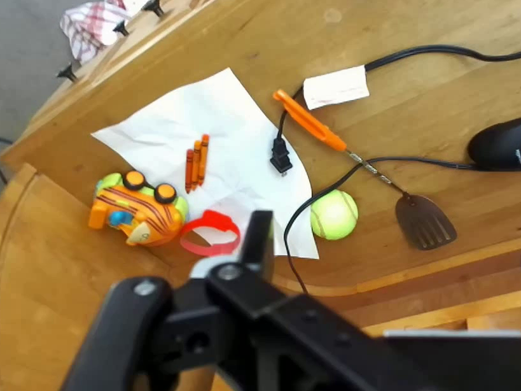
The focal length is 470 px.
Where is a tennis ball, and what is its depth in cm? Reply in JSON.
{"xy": [334, 214], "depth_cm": 56.7}
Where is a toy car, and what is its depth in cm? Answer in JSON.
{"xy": [140, 210], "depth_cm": 60.5}
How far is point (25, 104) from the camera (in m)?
1.729
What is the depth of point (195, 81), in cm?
50.9
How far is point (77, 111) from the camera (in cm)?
55.5
